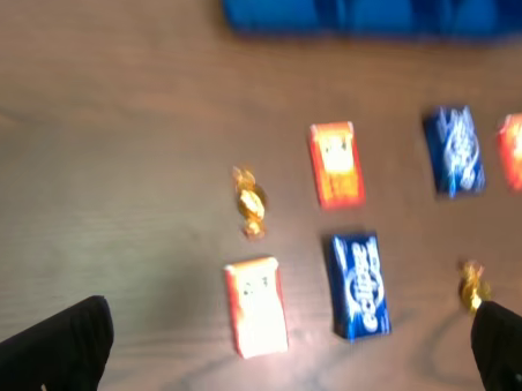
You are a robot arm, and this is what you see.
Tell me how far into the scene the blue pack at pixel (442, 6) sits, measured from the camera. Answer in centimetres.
35.3
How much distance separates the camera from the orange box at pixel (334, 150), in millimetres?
330
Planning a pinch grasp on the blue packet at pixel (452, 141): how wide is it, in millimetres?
49
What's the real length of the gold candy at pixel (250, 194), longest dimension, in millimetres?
56
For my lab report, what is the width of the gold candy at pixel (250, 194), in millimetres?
22
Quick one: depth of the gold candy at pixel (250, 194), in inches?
12.0
